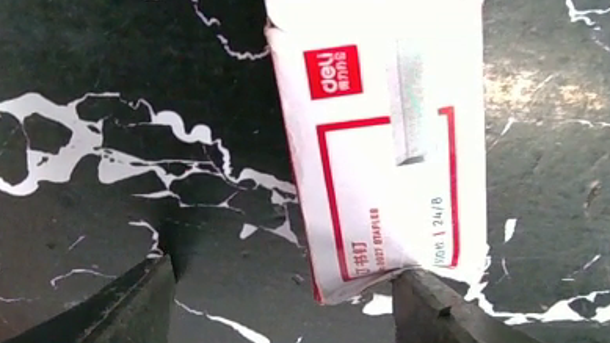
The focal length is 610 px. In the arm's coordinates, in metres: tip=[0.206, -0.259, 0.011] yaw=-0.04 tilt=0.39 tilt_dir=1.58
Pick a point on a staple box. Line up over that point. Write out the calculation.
Staple box: at (380, 118)
Where the gripper would land: (280, 266)
Error right in the picture ~ 0.019 m
Error up in the picture ~ 0.044 m
Picture right, in the arm's axes = (cos(yaw), sin(yaw)) = (cos(-0.04), sin(-0.04)) = (0.999, -0.040)
Picture up, in the arm's axes = (-sin(yaw), cos(yaw)) = (0.040, 0.999)
Move = error right * picture right + error up * picture up = 0.019 * (0.999, -0.040) + 0.044 * (0.040, 0.999) = (0.021, 0.043) m
New position = tip + move = (0.206, -0.259) + (0.021, 0.043) = (0.227, -0.216) m
Length of the move = sqrt(0.021**2 + 0.043**2) = 0.048 m
Lined up before moving (within 0.02 m)? 0.048 >= 0.02, so no
